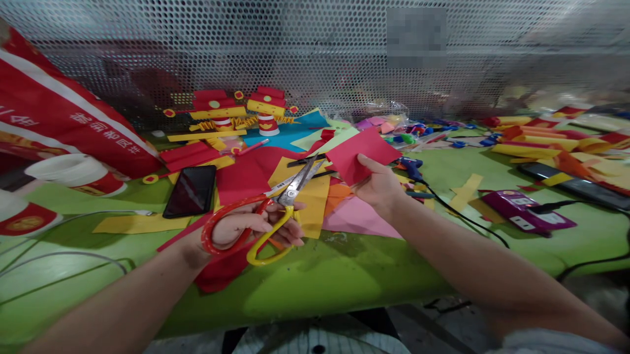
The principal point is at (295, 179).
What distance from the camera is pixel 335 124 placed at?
1.688ft

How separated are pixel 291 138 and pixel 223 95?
23.1 cm

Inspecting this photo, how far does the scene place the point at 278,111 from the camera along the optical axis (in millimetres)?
451

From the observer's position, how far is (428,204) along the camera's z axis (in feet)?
1.037

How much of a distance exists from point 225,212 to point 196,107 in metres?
0.430

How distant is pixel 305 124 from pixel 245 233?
51.8 cm

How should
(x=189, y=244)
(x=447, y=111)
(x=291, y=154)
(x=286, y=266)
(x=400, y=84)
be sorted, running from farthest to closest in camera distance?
1. (x=447, y=111)
2. (x=400, y=84)
3. (x=291, y=154)
4. (x=286, y=266)
5. (x=189, y=244)

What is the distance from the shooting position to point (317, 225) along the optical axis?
0.261 meters

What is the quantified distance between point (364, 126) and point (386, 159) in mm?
357

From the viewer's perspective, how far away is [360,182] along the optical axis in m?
0.261

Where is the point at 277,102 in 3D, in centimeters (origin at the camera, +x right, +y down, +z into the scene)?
(-5.2, -29.2, 44.2)

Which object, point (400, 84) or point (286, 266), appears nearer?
point (286, 266)

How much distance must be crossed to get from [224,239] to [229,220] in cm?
2.9

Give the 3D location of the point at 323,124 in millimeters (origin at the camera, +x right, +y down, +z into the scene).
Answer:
(97, -259, 542)

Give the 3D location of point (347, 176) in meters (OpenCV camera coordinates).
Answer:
(0.082, -0.006, 0.245)

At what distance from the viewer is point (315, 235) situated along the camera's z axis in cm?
24.4

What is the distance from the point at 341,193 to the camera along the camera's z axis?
0.326m

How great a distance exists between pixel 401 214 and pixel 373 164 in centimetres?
9.9

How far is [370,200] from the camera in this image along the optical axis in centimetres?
23.8

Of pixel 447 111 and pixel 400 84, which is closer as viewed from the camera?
pixel 400 84

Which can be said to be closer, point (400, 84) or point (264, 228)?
point (264, 228)

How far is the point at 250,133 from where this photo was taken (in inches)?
20.81

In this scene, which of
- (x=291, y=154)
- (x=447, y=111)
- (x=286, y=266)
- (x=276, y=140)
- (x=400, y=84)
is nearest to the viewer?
(x=286, y=266)
